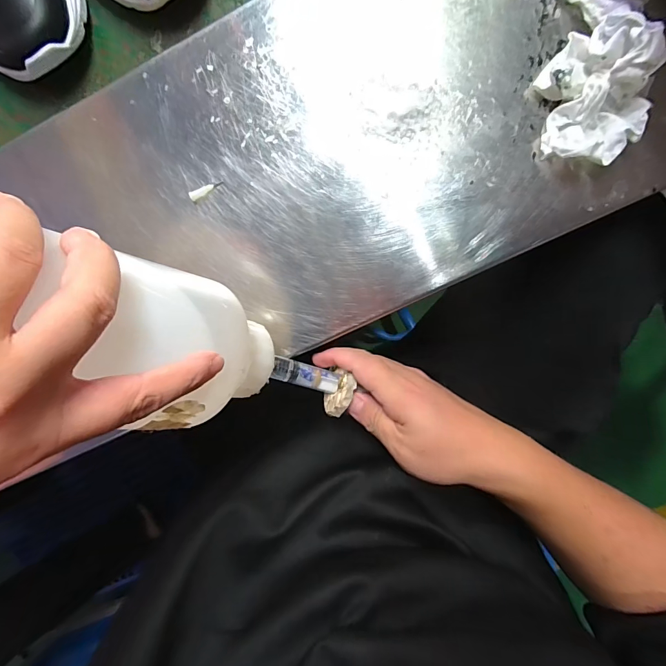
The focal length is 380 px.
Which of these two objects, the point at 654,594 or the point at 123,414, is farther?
the point at 654,594

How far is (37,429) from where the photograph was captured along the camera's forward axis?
0.441 ft

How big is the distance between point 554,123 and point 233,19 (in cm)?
22.8

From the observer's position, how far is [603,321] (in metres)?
0.318

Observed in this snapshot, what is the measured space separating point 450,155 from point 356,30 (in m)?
0.105

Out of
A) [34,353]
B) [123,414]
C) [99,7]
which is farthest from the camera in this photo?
[99,7]

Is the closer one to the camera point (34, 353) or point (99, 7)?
point (34, 353)

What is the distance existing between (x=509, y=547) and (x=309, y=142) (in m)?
0.322

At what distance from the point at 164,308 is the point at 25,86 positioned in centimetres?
27.5

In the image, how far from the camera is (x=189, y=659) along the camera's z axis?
8.15 inches

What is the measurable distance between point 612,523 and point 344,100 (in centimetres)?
33.1

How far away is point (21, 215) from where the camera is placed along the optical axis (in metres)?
0.138

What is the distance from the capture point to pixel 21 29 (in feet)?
0.806

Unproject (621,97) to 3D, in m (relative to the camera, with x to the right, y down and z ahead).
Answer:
(0.181, -0.148, 0.220)

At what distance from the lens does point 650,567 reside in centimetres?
24.5

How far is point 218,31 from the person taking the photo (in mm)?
243

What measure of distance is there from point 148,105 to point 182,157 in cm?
4.3

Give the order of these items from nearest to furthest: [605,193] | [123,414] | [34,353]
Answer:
1. [34,353]
2. [123,414]
3. [605,193]

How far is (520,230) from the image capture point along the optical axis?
252mm

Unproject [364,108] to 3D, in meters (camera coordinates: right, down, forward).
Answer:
(0.022, -0.154, 0.244)

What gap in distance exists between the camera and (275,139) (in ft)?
0.836

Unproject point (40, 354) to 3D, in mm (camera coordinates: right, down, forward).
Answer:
(-96, 6, 126)

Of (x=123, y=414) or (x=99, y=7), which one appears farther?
(x=99, y=7)
